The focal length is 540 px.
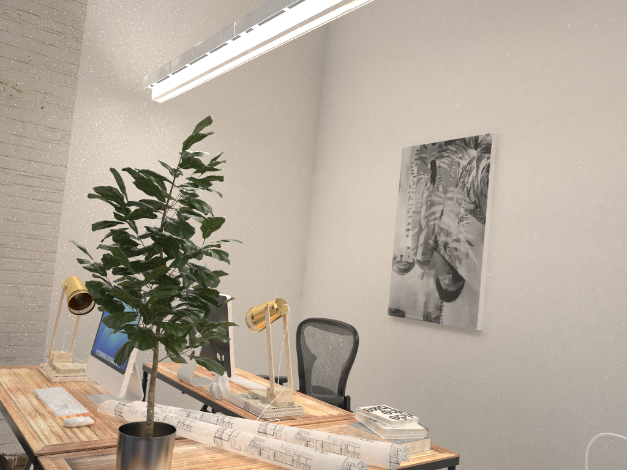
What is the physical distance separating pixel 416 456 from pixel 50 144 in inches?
113

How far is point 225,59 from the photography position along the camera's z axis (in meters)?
2.73

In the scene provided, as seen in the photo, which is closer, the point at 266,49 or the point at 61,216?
the point at 266,49

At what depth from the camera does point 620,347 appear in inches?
103

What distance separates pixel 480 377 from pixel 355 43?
282 centimetres

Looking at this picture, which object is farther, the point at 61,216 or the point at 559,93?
the point at 61,216

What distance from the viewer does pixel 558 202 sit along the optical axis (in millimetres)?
2940

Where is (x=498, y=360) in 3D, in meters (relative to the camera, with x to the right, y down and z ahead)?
(1.06, 0.67, 3.12)

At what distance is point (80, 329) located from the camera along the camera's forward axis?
3559 mm

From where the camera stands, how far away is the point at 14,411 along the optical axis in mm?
2077

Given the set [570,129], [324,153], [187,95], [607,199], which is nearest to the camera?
[607,199]

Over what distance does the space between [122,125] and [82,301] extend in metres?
1.48

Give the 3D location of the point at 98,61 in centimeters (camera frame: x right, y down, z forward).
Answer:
(-143, -121, 361)

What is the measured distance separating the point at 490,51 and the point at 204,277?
2.70 m

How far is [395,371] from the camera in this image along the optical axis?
373 cm

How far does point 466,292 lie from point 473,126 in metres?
1.05

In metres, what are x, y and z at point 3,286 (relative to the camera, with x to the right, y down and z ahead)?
(-1.87, 0.26, 3.29)

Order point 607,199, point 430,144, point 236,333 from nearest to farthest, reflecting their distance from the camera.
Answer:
point 607,199
point 430,144
point 236,333

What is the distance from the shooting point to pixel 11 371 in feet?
8.94

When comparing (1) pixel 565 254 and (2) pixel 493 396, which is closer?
(1) pixel 565 254

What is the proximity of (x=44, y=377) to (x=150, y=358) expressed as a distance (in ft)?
3.98

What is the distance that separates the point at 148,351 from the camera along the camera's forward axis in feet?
12.6

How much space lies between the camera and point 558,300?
2.88 metres
